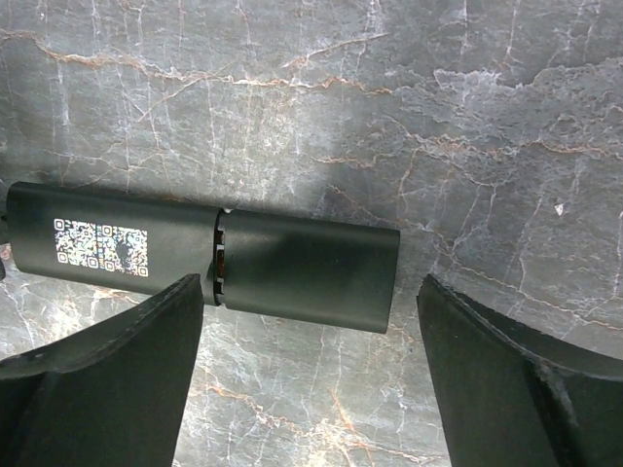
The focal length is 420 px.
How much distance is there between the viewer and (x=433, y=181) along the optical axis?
14.5 centimetres

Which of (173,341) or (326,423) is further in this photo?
(326,423)

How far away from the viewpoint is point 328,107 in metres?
0.146

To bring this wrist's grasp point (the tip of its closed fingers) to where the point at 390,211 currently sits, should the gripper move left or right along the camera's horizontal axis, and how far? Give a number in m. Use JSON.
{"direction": "right", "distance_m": 0.029}

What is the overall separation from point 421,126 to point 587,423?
0.104m

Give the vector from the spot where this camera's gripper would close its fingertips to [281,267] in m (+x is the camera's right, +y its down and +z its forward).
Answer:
(-0.010, -0.005, 0.002)

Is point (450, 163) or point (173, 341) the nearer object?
point (173, 341)

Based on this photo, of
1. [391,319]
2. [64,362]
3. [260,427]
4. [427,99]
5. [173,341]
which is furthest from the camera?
[260,427]

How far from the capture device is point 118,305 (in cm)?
18.8

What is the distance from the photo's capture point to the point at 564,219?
13.9 cm

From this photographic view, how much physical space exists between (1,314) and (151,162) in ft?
0.386

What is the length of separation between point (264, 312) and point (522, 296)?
0.094 meters

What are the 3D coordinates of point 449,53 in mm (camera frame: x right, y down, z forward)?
(44, -58, 134)

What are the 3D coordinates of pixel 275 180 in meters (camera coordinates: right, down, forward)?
(-0.013, -0.020, 0.157)

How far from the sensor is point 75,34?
15.8cm

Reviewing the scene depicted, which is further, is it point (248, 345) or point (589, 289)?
point (248, 345)

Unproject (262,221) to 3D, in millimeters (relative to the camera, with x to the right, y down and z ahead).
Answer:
(-18, -4, 152)

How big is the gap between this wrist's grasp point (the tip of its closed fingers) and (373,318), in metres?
0.026

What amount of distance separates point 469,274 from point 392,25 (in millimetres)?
89

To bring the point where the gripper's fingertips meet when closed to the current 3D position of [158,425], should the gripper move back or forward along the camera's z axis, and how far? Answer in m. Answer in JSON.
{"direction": "back", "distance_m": 0.045}

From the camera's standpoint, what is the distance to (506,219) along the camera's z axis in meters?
0.143

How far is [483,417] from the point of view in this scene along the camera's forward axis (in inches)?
3.63

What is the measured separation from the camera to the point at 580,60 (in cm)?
12.6

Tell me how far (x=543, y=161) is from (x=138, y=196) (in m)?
0.150

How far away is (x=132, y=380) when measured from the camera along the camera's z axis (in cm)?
9.0

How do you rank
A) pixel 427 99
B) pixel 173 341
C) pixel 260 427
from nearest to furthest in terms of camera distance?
1. pixel 173 341
2. pixel 427 99
3. pixel 260 427

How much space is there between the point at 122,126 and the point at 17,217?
0.056m
